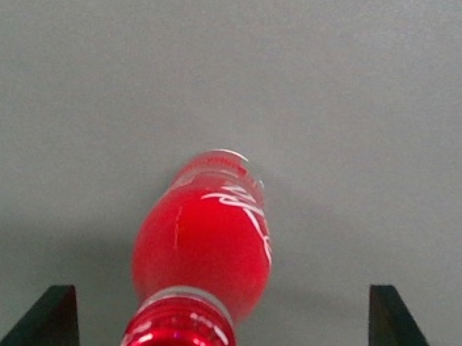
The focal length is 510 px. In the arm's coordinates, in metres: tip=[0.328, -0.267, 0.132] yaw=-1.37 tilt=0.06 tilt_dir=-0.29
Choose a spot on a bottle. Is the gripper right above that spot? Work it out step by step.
Bottle: pixel (204, 253)
Spot straight below the gripper: (217, 296)
Gap right in the picture: about -0.003 m
Gap up in the picture: about 0.017 m
Picture right, in the arm's axes = (cos(yaw), sin(yaw)) = (cos(-1.37), sin(-1.37)) = (0.199, -0.980)
Picture up, in the arm's axes = (-sin(yaw), cos(yaw)) = (0.980, 0.199)
Move = gap right * picture right + gap up * picture up = -0.003 * (0.199, -0.980) + 0.017 * (0.980, 0.199) = (0.016, 0.006) m
New position = tip + move = (0.328, -0.267) + (0.016, 0.006) = (0.344, -0.261) m
Length of the move = sqrt(0.016^2 + 0.006^2) = 0.017 m
Lined up (within 0.02 m)? 0.017 < 0.02, so yes
